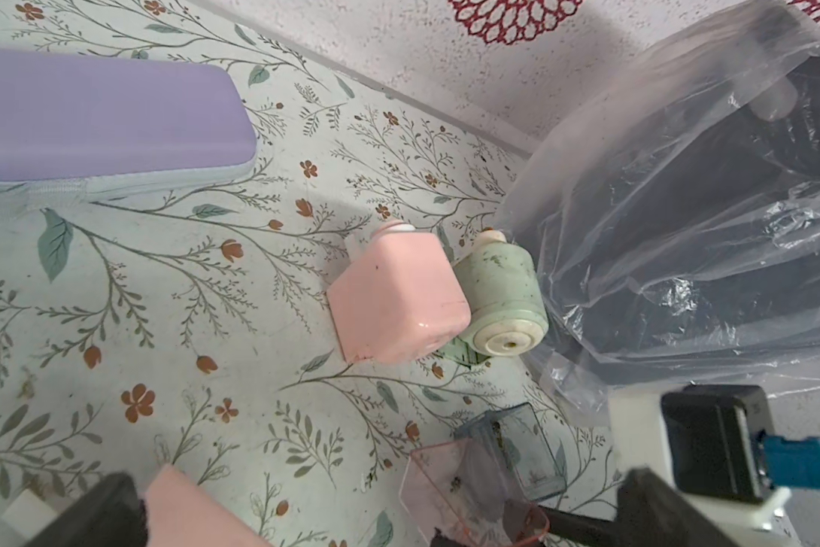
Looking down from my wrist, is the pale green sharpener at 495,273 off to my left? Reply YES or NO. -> NO
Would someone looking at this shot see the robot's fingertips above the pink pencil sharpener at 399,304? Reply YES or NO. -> NO
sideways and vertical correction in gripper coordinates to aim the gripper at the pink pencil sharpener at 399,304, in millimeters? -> right by 4 millimeters and down by 90 millimeters
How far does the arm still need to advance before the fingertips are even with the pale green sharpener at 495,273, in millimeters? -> 229 millimeters
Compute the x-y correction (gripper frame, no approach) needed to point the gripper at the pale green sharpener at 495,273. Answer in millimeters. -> right by 70 millimeters and down by 105 millimeters
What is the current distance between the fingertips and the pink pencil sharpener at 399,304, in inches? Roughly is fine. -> 8 inches
